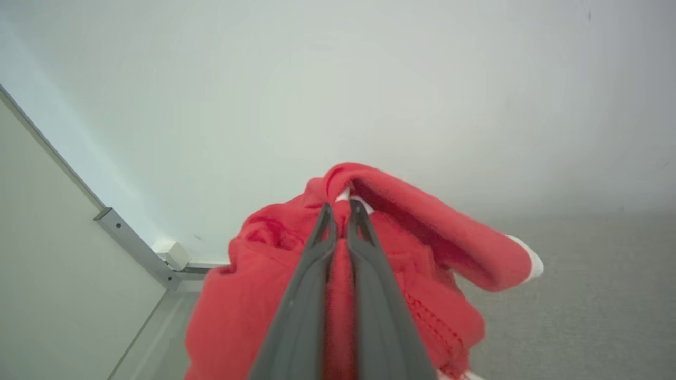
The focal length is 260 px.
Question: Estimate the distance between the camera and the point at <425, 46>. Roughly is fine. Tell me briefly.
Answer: The camera is 15 inches from the point at <425, 46>.

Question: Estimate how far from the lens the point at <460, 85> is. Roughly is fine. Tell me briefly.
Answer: About 16 inches from the camera.

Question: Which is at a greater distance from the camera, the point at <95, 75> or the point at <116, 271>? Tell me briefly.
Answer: The point at <116, 271> is deeper.

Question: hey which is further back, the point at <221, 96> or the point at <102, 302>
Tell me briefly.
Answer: Farther: the point at <102, 302>

